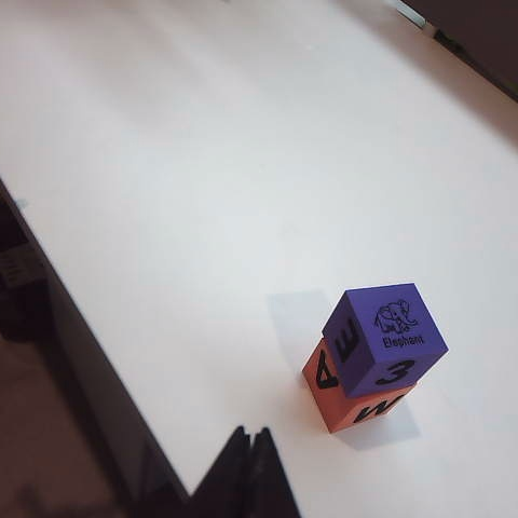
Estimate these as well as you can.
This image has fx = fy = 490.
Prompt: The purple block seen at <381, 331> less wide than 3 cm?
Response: no

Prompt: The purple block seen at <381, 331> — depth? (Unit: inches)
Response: 11.2 in.

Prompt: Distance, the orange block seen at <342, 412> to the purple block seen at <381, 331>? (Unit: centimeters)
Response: approx 7.0 cm

